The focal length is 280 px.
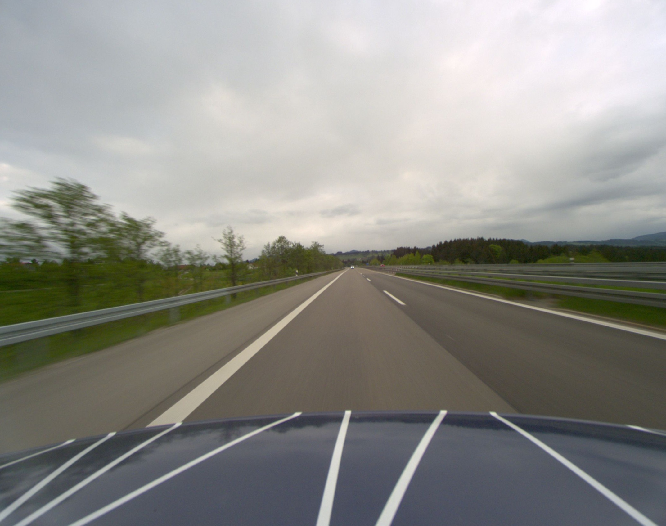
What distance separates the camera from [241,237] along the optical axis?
102ft

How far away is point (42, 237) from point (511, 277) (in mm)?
23252

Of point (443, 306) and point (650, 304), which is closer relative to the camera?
point (650, 304)

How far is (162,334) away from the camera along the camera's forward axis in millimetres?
8004

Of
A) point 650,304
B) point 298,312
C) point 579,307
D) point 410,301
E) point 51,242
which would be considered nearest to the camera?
point 650,304

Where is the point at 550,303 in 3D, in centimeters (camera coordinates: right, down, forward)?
(848, 159, 1050)

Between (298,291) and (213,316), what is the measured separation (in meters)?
9.34

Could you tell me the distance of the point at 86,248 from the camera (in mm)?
14305

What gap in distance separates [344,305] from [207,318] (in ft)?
16.8

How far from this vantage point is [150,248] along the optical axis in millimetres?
22533

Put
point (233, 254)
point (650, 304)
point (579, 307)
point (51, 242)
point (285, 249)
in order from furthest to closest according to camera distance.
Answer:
point (285, 249) → point (233, 254) → point (51, 242) → point (579, 307) → point (650, 304)

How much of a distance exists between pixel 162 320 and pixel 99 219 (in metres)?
11.3

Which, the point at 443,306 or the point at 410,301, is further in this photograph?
the point at 410,301

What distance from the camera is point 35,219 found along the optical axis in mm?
14500

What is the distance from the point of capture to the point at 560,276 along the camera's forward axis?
1230 cm

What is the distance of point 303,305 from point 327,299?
2185 mm

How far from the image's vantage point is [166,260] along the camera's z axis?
2968 cm

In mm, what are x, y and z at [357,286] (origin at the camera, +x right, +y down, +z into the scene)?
(1952, 1883, 21784)

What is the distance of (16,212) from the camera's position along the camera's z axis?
14.5 meters

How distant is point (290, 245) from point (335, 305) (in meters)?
60.1

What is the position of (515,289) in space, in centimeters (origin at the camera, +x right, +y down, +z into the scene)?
(750, 111, 1112)

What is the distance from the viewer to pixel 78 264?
15302 mm

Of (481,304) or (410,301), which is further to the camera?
(410,301)
